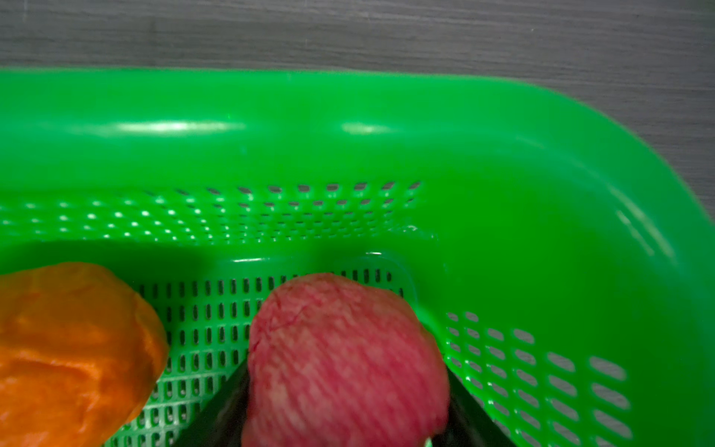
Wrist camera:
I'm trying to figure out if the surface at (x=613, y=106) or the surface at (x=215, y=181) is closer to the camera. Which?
the surface at (x=215, y=181)
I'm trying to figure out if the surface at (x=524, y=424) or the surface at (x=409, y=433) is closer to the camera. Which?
the surface at (x=409, y=433)
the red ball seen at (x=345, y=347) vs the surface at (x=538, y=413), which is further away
the surface at (x=538, y=413)
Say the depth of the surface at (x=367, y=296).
3.1 inches
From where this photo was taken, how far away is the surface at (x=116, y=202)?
2.8 inches
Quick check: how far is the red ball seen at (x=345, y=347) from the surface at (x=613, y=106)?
8.7 inches
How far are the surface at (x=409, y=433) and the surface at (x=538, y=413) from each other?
2.4 inches
